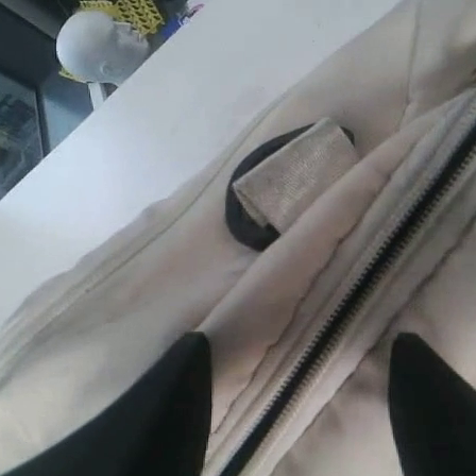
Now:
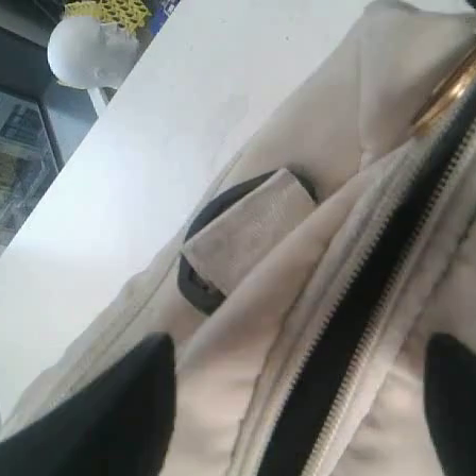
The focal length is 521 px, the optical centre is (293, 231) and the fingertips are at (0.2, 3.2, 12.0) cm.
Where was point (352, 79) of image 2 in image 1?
[409, 32]
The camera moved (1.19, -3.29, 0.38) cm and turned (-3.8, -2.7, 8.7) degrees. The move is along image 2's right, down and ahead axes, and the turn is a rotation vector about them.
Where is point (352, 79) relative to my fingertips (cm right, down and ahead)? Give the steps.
In image 1: (409, 32)
Lens distortion: small
Without the rotation = (409, 32) rotated by (3.8, 2.7, -8.7) degrees = (403, -29)
Parallax in y = -29 - 79 = -108 px
Pixels from centre = -29 - 231 = -260 px
Depth = (focal length · move down - pixels from centre · move ahead) / parallax = (521 · (-3.29) - (-260) · 0.38) / (-108) = (-1714.09 - (-98.8)) / (-108) = -1615.29 / (-108) = 15.0 cm
Right of the camera = (x - centre x) · depth / focal length = (352 - 293) · 15.0 / 521 = 1.7 cm
Down from the camera = (y - centre y) · depth / focal length = (79 - 231) · 15.0 / 521 = -4.4 cm
From the fingertips = (right, down, depth) - fingertips = (1.7, -4.4, 15.0) - (0.2, 3.2, 12.0) = (1.5, -7.6, 3.0) cm
Between the fingers? no
